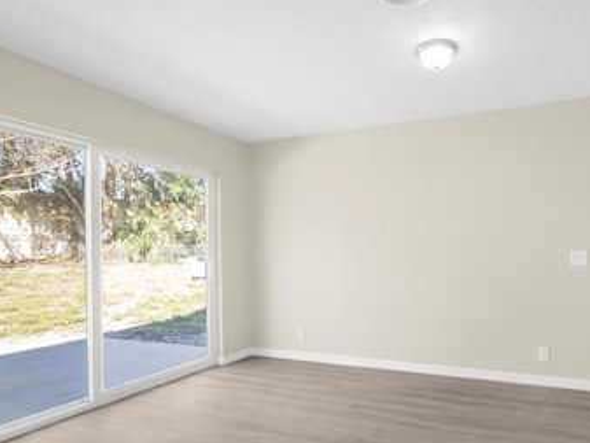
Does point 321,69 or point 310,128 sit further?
point 310,128

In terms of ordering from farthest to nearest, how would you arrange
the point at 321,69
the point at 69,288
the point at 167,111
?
the point at 167,111 > the point at 69,288 > the point at 321,69

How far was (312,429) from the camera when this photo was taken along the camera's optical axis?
2623mm

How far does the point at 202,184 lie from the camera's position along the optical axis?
4646 mm

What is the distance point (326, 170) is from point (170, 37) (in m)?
2.14

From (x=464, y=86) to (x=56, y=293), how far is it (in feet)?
11.8

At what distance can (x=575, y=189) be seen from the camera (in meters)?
3.02

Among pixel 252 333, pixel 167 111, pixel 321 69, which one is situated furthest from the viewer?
pixel 252 333

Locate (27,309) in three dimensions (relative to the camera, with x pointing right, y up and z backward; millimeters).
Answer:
(-1879, -675, -3297)

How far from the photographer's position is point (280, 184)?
15.7 ft

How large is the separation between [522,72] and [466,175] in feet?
3.62

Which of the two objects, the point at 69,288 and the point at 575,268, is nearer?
the point at 575,268

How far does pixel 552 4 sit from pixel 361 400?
3.01 meters

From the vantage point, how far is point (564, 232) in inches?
120

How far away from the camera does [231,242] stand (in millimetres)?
4773

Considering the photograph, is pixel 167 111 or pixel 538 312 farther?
pixel 167 111

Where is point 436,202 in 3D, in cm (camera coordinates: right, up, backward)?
(146, 19, -374)

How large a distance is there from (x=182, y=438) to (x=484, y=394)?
7.71ft

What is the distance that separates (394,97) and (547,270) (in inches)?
81.3

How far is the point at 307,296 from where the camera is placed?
4.52 m

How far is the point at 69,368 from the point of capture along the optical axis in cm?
488

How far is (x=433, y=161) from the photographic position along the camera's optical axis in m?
3.79

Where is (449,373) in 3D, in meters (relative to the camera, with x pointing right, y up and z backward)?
(1.55, -1.52, -3.51)
